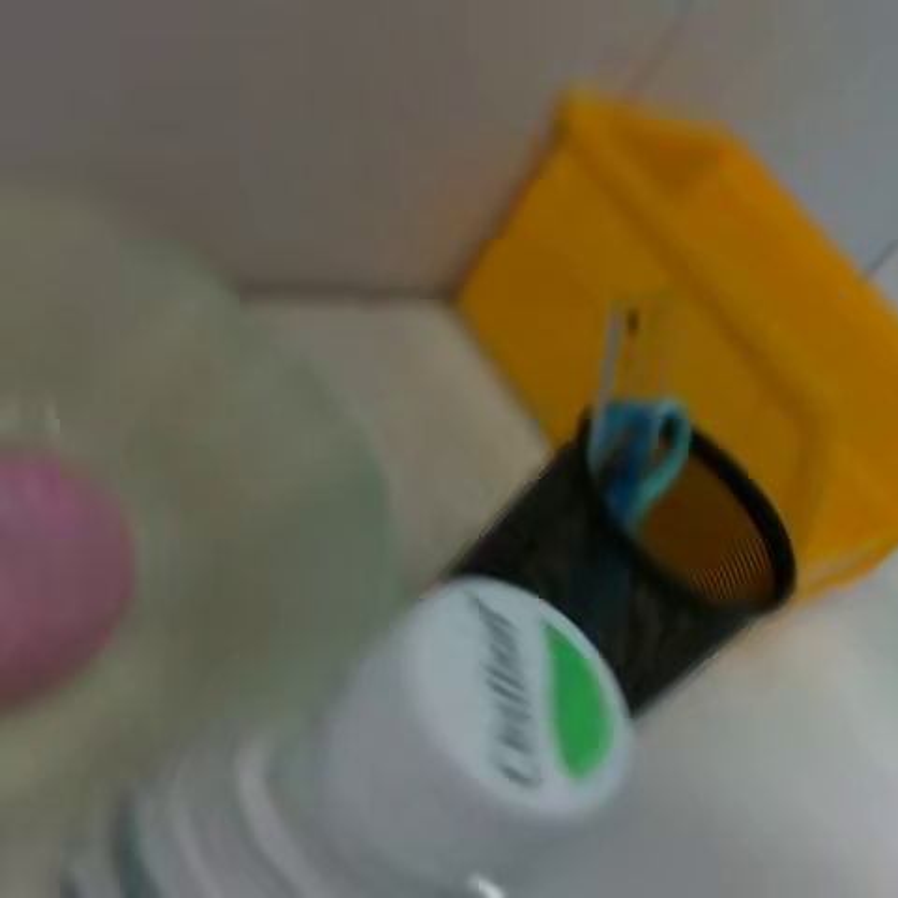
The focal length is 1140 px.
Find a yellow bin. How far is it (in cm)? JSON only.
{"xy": [792, 363], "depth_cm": 42.4}
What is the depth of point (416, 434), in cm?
45.5
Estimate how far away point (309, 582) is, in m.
0.314
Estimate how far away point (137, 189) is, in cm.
38.0
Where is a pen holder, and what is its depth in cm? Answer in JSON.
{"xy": [659, 593], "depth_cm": 30.7}
